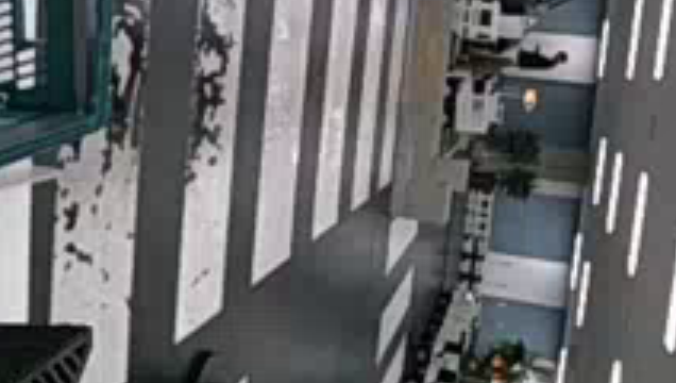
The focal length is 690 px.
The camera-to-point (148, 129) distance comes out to 7.4 ft.
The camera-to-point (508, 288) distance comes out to 48.3 ft.
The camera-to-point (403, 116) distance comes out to 21.7 ft.
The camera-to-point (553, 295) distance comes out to 47.5 ft.
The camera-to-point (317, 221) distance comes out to 14.2 ft.
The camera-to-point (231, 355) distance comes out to 10.8 ft.
